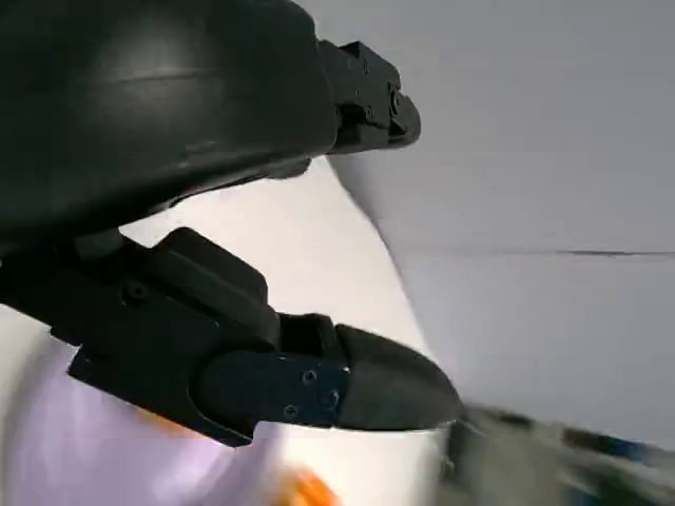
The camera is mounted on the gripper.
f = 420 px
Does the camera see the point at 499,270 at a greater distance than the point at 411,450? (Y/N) N
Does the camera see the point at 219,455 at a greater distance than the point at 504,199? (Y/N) N
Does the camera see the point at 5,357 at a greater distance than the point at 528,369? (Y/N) N
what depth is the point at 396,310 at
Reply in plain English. 588 mm or so.
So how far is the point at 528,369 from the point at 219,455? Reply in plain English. Approximately 454 mm.
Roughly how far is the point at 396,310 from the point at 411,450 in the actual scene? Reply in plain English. I get 222 mm.
